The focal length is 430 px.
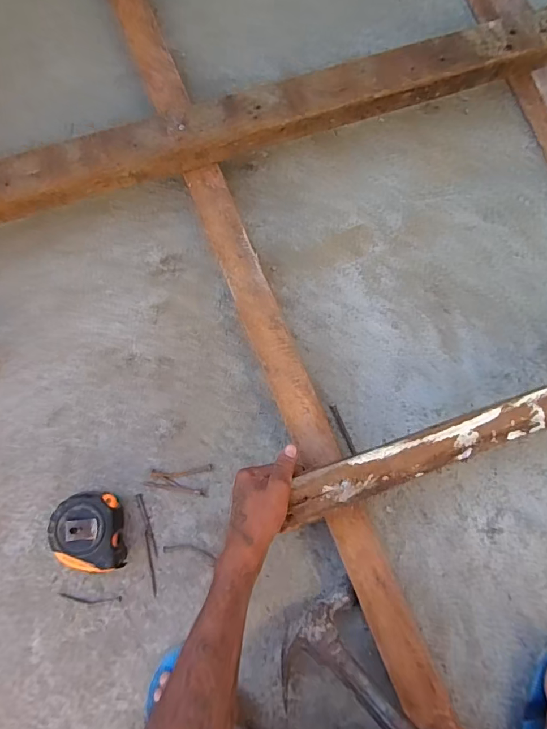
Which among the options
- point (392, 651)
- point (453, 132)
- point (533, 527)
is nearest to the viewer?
point (392, 651)

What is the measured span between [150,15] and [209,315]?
0.458 metres

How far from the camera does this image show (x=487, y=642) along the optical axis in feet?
1.748

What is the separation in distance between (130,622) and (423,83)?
0.762m

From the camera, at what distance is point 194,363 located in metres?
0.579

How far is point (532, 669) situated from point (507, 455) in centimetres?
23.4

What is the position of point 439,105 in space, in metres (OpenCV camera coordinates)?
(0.250, -0.393, 0.632)

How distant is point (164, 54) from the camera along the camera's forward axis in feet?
1.934

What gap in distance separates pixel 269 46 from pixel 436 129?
0.291 meters

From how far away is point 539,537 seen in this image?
54.4 cm

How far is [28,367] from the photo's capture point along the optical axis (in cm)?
57.7

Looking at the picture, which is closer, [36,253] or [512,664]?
[512,664]

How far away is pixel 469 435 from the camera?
48.0 cm

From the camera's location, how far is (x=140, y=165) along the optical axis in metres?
0.530

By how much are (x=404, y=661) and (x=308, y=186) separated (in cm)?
59.6

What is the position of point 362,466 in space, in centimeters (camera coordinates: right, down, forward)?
(9.5, 10.6, 47.3)

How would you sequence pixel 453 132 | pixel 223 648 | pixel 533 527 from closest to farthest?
1. pixel 223 648
2. pixel 533 527
3. pixel 453 132

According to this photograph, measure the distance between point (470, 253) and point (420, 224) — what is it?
8.0cm

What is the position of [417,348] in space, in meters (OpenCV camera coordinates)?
(0.192, -0.025, 0.578)

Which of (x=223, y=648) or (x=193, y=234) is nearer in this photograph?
(x=223, y=648)

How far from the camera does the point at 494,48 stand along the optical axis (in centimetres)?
54.3

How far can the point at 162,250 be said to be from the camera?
59.9 centimetres

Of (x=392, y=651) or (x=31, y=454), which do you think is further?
(x=31, y=454)
